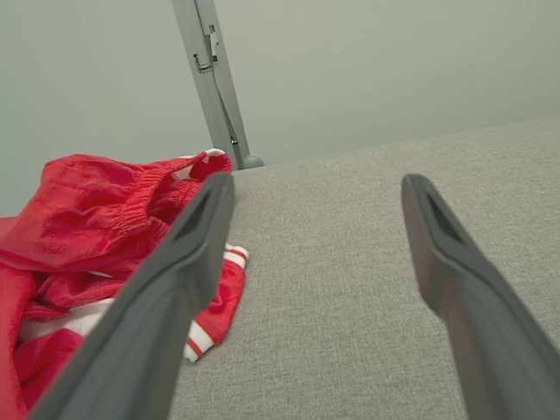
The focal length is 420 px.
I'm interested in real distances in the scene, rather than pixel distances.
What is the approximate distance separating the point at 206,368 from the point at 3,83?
702 millimetres

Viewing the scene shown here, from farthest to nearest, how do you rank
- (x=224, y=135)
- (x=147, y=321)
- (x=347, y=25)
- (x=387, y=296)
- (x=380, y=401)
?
(x=224, y=135)
(x=347, y=25)
(x=387, y=296)
(x=380, y=401)
(x=147, y=321)

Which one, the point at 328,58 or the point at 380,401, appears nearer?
the point at 380,401

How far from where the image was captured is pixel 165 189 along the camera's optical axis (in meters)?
0.331

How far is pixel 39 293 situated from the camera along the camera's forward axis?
0.294 metres

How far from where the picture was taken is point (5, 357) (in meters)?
0.234

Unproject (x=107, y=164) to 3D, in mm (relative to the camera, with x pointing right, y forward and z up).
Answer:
(-119, 297, 32)

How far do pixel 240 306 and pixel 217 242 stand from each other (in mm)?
207

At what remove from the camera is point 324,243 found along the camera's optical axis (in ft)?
1.063

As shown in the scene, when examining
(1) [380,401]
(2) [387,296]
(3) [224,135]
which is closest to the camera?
(1) [380,401]

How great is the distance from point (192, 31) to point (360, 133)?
1.160 feet

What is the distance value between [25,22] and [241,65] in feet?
1.160

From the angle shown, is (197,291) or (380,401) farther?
(380,401)

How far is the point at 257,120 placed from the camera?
0.774 meters

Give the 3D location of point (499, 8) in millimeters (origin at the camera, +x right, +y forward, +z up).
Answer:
(379, 669, 347)

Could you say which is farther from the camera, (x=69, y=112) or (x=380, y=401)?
(x=69, y=112)

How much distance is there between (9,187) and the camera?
0.822 meters

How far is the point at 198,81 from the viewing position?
28.45 inches

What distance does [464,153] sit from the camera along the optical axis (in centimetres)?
41.5

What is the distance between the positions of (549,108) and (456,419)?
2.519ft

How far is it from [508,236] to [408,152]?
17.5 cm

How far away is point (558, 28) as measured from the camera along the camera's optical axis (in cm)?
68.7

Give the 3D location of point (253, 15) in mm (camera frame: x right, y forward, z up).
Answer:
(-44, 675, 325)
